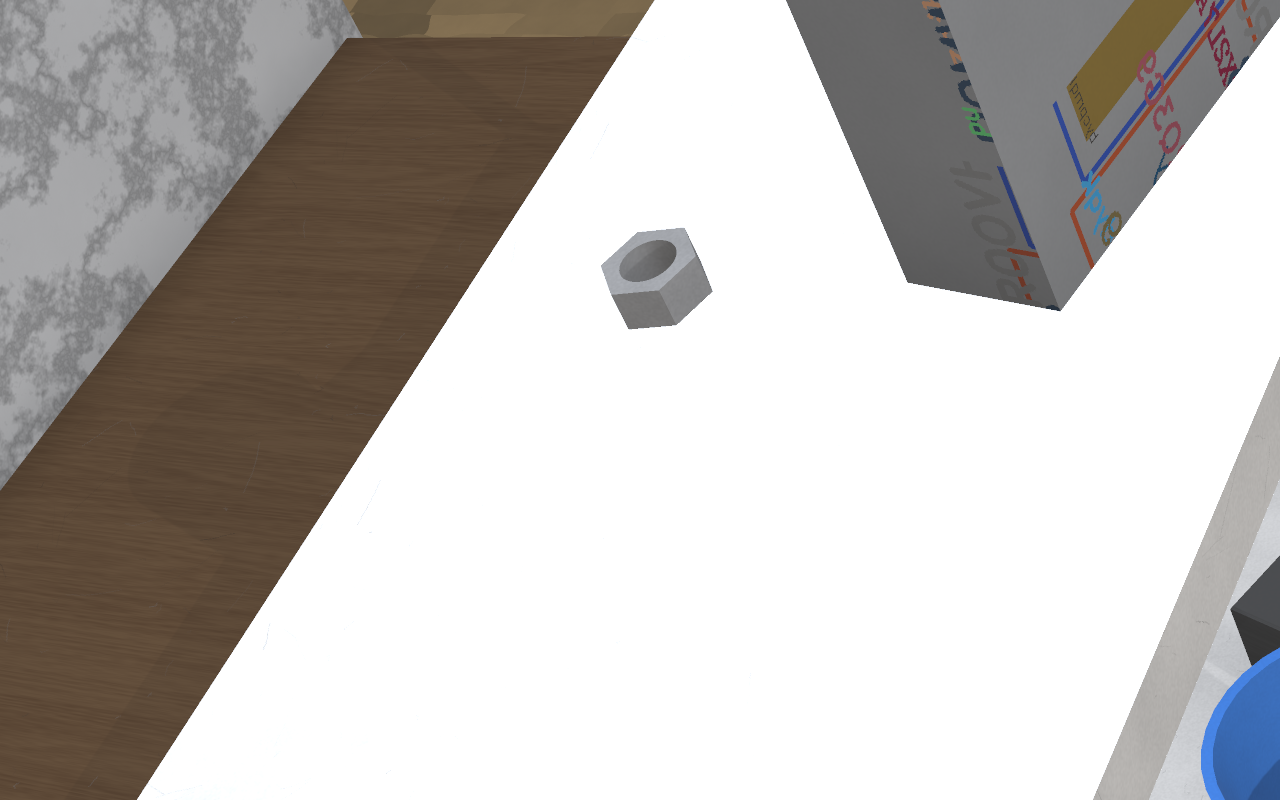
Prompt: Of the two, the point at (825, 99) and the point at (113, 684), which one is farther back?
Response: The point at (113, 684).

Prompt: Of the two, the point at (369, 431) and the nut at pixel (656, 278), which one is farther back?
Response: The point at (369, 431).

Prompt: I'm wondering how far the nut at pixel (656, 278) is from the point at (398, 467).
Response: About 6.6 centimetres.

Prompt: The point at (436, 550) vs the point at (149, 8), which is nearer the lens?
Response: The point at (436, 550).

